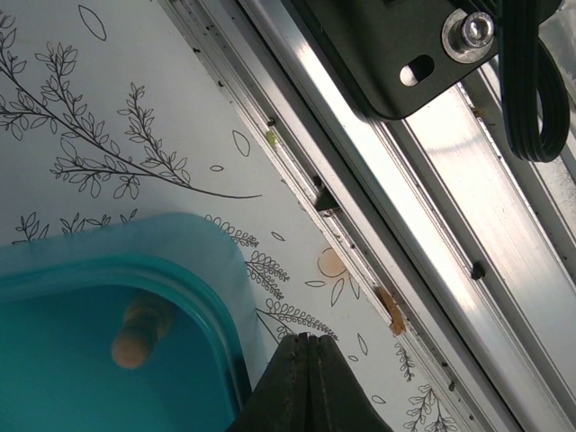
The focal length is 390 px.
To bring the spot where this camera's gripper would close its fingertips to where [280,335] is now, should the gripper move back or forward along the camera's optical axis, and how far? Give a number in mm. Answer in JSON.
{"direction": "forward", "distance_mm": 43}

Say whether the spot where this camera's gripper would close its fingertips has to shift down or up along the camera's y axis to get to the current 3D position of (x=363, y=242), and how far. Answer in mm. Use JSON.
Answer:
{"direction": "up", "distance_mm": 25}

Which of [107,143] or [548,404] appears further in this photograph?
[548,404]

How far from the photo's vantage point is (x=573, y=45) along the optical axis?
0.12 metres

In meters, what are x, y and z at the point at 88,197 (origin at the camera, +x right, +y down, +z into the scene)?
(-0.063, -0.006, 0.125)

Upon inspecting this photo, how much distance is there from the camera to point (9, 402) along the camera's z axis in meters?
0.13

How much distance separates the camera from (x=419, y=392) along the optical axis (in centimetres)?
14.6

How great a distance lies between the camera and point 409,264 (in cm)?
13.6

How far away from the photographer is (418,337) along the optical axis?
0.465ft

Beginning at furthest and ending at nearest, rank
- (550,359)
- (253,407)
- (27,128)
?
(550,359), (27,128), (253,407)

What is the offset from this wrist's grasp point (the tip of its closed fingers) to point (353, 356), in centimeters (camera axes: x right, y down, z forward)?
(1.9, 1.7, 4.6)

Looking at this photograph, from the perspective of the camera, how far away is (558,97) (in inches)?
4.01

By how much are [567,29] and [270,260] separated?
12.1cm

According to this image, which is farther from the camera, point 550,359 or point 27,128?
point 550,359

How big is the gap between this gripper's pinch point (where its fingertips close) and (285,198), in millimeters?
53

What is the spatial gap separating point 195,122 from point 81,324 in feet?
0.24

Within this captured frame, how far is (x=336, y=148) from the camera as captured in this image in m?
0.13

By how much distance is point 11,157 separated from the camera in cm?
12.2

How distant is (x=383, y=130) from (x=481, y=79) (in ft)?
0.12

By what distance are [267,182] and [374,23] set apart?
0.06 m

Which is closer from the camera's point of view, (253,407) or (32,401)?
(253,407)

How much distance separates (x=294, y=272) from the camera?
0.441 ft

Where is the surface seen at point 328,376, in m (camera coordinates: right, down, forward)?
(0.007, 0.028, 0.068)

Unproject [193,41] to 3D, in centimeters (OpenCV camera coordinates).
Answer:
(-2.9, -5.4, 12.0)

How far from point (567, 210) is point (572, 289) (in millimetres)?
31

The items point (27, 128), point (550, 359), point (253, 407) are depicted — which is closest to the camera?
point (253, 407)

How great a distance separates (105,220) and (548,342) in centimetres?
16.4
